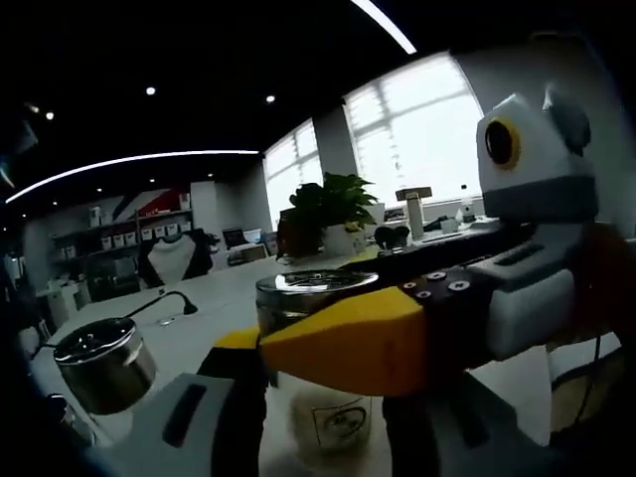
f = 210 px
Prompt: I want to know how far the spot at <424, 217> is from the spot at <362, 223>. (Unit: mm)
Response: It's about 1532 mm.

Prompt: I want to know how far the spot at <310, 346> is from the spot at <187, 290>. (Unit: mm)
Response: It's about 789 mm.

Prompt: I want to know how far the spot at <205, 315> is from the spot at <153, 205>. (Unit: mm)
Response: It's about 5032 mm.

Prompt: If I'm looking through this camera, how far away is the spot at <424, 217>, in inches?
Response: Its depth is about 83.8 in.

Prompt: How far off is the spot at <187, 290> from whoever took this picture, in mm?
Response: The spot at <187, 290> sits about 630 mm away.

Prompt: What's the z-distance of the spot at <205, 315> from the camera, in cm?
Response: The camera is 38.1 cm from the spot at <205, 315>.

